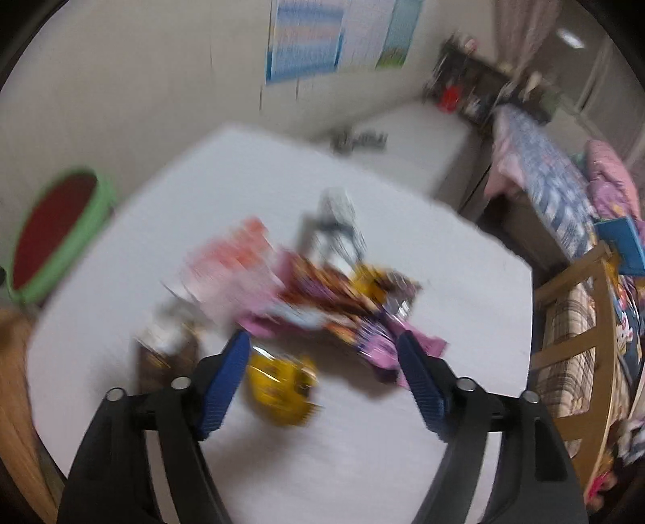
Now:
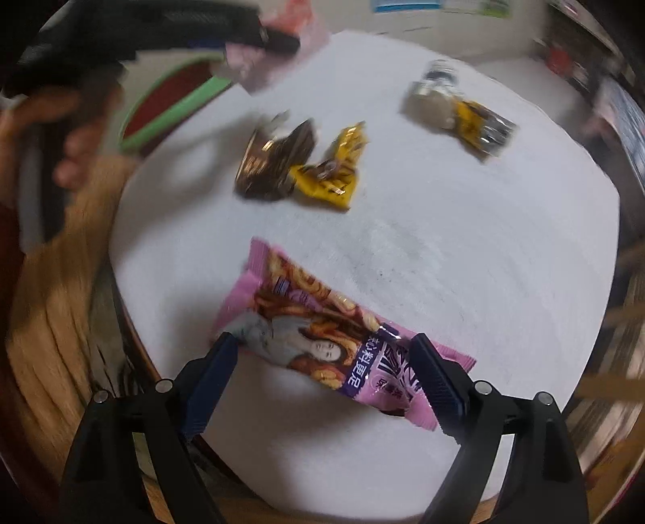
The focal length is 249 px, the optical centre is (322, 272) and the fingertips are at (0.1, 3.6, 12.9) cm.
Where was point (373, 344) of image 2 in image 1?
out of view
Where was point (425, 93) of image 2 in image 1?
[318, 265]
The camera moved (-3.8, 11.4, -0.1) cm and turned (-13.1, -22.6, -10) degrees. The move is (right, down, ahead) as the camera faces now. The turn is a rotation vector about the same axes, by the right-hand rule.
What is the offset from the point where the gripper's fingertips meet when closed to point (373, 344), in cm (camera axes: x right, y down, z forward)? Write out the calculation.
Same point in image 1: out of view, so can't triangulate
Depth ≈ 14.2 cm
Right of the camera ≈ 3.0 cm
Down from the camera ≈ 4.3 cm
Offset = (right, down, depth) − fingertips = (3.0, 4.3, 14.2) − (0.1, 3.6, 12.9) = (2.9, 0.7, 1.3) cm
Between the fingers? maybe
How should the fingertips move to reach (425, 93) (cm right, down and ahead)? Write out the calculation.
Same point in image 1: (318, 265)
Lens distortion: too large to triangulate
Depth ≈ 18.3 cm
Right of the camera ≈ 10.1 cm
Down from the camera ≈ -17.6 cm
Offset = (right, down, depth) − fingertips = (10.1, -17.6, 18.3) − (0.1, 3.6, 12.9) = (10.0, -21.2, 5.4) cm
Between the fingers? no
